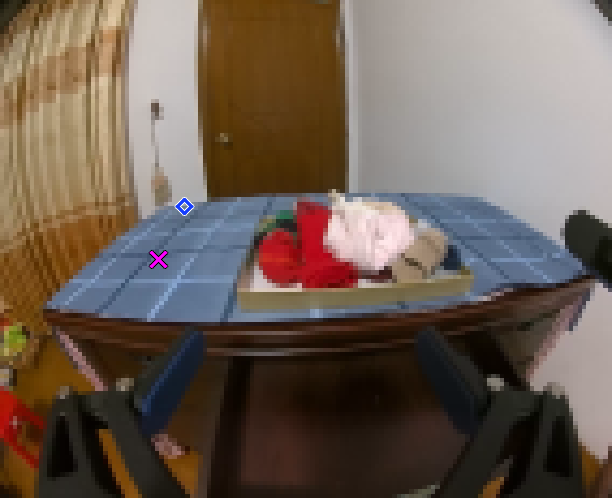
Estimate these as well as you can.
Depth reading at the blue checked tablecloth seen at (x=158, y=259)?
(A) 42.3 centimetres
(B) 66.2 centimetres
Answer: A
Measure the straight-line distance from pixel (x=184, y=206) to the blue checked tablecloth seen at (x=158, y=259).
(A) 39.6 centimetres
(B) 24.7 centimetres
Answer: A
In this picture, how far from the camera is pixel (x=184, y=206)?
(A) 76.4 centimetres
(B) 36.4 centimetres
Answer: A
